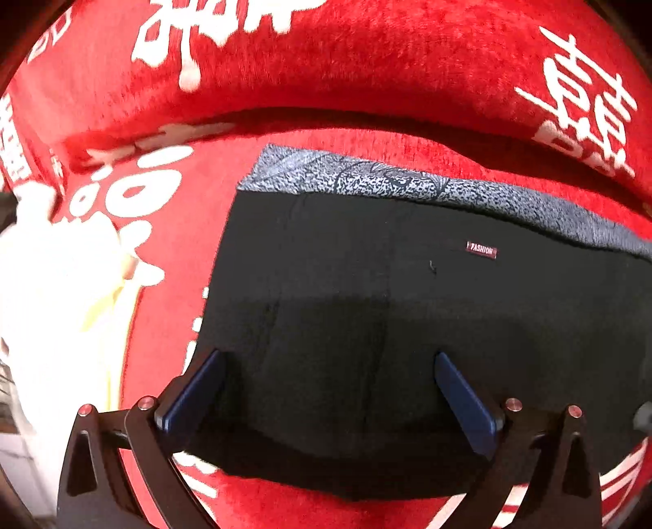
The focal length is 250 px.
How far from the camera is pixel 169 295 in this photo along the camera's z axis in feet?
0.496

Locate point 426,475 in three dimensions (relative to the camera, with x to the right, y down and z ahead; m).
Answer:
(0.047, 0.094, 0.084)

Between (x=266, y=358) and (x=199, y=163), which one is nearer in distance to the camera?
(x=266, y=358)

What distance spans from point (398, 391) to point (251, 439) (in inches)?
2.97

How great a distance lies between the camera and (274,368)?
0.363ft

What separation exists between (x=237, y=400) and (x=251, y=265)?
0.072 m

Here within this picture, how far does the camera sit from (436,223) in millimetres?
128

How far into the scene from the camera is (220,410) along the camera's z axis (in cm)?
10.6

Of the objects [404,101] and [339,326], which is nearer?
[339,326]

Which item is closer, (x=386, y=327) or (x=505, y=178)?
(x=386, y=327)

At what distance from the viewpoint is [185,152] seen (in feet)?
0.712

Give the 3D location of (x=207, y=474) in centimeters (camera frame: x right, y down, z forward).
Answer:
(-7.4, 12.1, 10.4)

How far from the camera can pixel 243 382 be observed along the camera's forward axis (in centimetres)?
10.9

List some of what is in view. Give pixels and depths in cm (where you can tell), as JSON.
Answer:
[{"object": "grey speckled band", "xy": [387, 179]}, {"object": "dark pants", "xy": [387, 318], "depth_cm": 11.5}]

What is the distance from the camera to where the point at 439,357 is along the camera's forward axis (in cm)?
10.0

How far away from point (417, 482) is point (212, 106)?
0.312 m

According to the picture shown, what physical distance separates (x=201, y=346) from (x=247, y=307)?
3.4cm

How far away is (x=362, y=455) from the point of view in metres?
0.094
